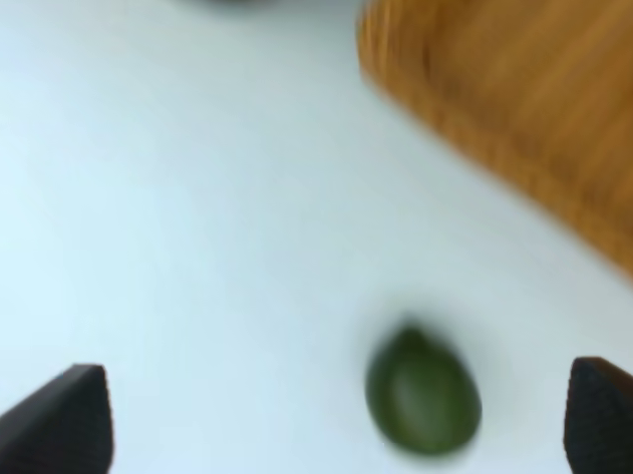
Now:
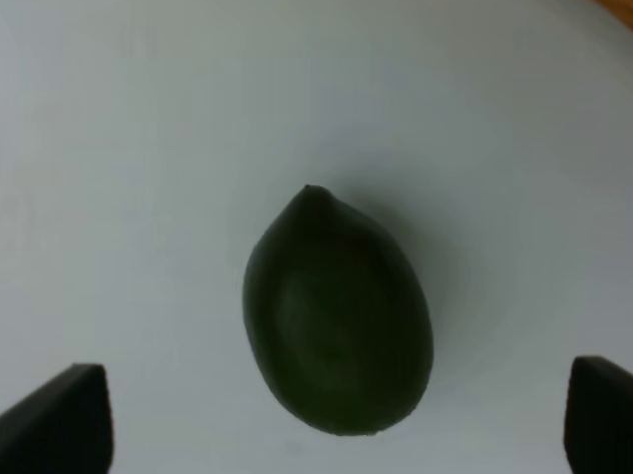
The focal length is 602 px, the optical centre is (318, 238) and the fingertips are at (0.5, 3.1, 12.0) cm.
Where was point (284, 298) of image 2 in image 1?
[396, 380]
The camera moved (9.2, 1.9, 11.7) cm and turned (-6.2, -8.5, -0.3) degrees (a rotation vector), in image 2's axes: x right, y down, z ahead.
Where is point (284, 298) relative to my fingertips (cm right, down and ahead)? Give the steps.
Match in image 1: (396, 380)
Lens distortion: small
With the camera's turn undone = (396, 380) rotated by (6.2, 8.5, 0.3) degrees = (486, 316)
Parallax in x = 486 - 284 = 202 px
Pixels from centre = 486 - 318 = 168 px
Depth = (focal length · move right - pixels from centre · move ahead) / parallax = (602 · 9.2 - 168 · 11.7) / 202 = (5538.4 - 1965.6) / 202 = 3572.8 / 202 = 17.7 cm
Right of the camera = (x - centre x) · depth / focal length = (284 - 318) · 17.7 / 602 = -1.0 cm
Down from the camera = (y - centre y) · depth / focal length = (298 - 238) · 17.7 / 602 = 1.8 cm
Offset = (right, down, depth) - fingertips = (-1.0, 1.8, 17.7) - (0.5, 3.1, 12.0) = (-1.5, -1.3, 5.7) cm
If I closed now, would that point be between the fingertips? no
